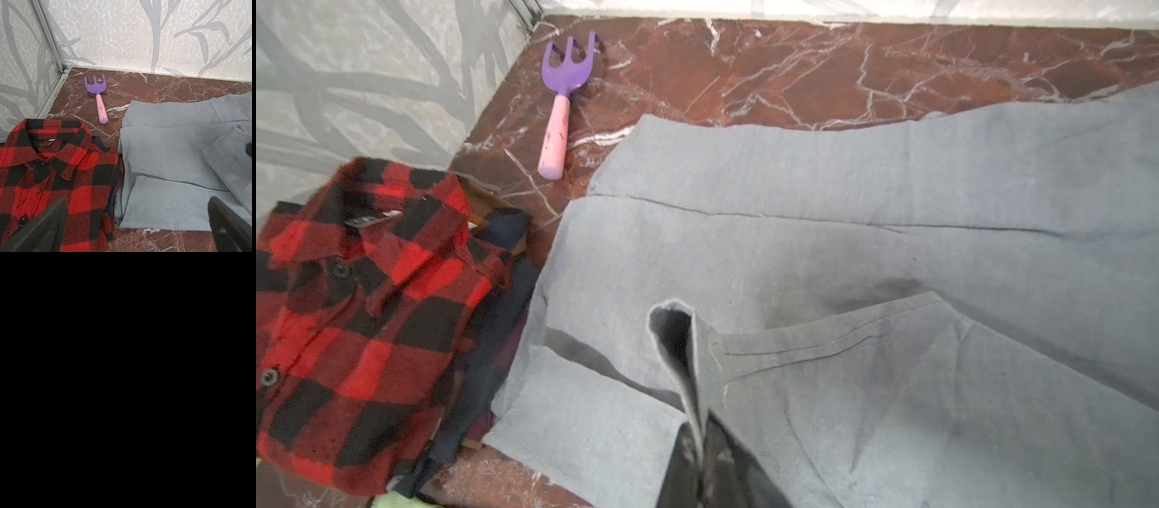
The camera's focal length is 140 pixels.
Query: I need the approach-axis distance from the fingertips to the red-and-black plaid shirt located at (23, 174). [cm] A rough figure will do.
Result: 13
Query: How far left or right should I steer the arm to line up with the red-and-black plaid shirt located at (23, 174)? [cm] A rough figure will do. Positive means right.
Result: -20
